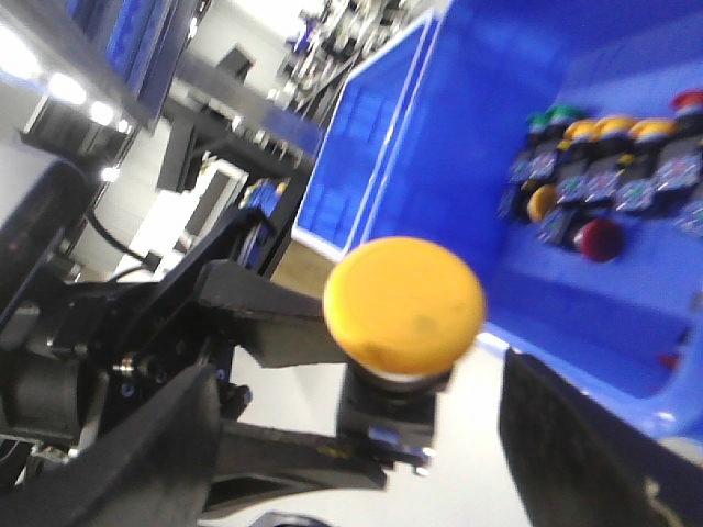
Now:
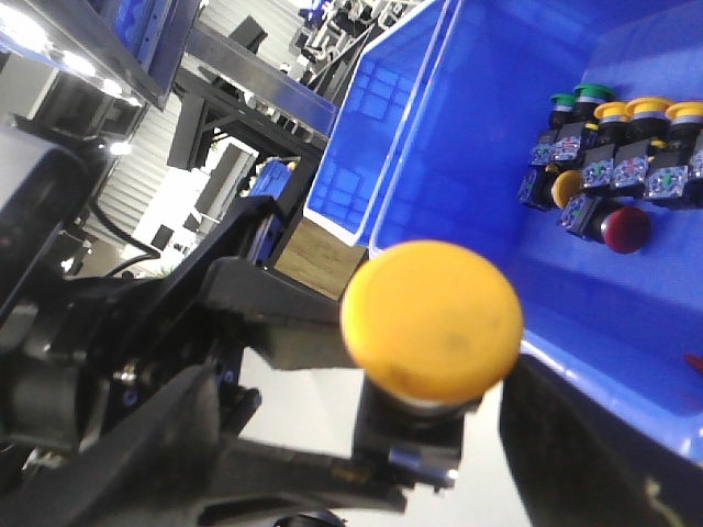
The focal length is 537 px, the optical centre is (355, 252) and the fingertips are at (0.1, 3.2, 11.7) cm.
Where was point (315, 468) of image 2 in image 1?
[302, 446]
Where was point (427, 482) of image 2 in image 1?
[405, 461]
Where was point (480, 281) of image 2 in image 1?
[447, 272]
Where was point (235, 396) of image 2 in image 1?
[226, 393]
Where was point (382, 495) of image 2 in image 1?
[363, 469]
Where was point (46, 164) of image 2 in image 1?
[51, 174]
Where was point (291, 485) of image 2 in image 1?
[281, 463]
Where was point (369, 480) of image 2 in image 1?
[351, 456]
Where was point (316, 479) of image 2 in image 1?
[303, 457]
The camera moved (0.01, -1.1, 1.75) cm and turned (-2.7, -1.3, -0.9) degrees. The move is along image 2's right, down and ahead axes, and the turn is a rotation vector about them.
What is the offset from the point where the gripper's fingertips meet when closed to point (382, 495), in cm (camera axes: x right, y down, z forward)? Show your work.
Same point in image 1: (363, 469)
Lens distortion: small
With the camera's turn undone = (363, 469) rotated by (2.7, 1.3, 0.9) degrees = (372, 440)
Shift in y = 440 - 495 = -55 px
Pixels from centre = 440 - 252 = 188 px
Depth = (focal length * move down - pixels from centre * move ahead) / shift = (537 * (-1.1) - 188 * 1.75) / (-55) = (-590.7 - 329) / (-55) = -919.7 / (-55) = 16.7 cm
Right of the camera = (x - centre x) * depth / focal length = (382 - 355) * 16.7 / 537 = 0.8 cm
Down from the camera = (y - centre y) * depth / focal length = (495 - 252) * 16.7 / 537 = 7.6 cm
From the fingertips = (right, down, depth) - fingertips = (0.8, 7.6, 16.7) - (0.1, 3.2, 11.7) = (0.7, 4.4, 5.0) cm
Is that point where the fingertips would close? no
